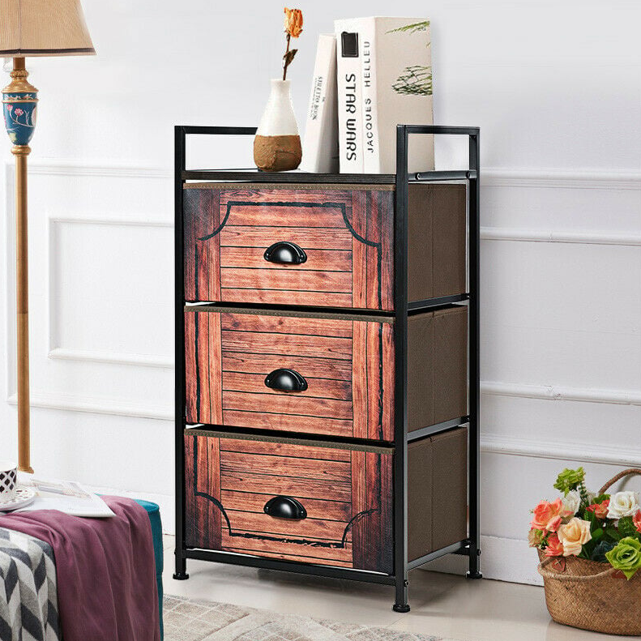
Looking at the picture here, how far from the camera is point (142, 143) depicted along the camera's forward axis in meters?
5.94

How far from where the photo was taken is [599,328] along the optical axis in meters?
5.08

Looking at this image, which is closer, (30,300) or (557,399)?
(557,399)

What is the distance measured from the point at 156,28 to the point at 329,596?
5.79ft

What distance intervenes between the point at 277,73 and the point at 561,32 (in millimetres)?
900

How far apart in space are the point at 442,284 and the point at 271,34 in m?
1.00

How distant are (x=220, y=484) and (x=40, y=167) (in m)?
1.54

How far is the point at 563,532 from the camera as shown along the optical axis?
4.66 metres

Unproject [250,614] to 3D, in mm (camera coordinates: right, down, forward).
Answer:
(-161, 680, 4788)

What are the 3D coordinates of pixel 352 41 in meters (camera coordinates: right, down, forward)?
(0.08, -0.65, 4.86)

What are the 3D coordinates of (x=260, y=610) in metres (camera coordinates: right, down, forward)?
(-0.14, 0.68, 4.84)

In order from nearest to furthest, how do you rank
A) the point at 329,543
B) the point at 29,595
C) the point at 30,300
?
the point at 29,595 < the point at 329,543 < the point at 30,300

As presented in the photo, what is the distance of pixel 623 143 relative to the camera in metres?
4.97

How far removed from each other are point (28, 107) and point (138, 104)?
37 cm

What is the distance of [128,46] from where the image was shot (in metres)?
5.97

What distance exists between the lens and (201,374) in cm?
510

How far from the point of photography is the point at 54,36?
215 inches

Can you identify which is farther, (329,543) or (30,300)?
(30,300)

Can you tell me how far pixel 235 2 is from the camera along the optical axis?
569 cm

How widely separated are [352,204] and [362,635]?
38.0 inches

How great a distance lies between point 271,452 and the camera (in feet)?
16.3

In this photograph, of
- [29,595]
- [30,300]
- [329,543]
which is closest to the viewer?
[29,595]
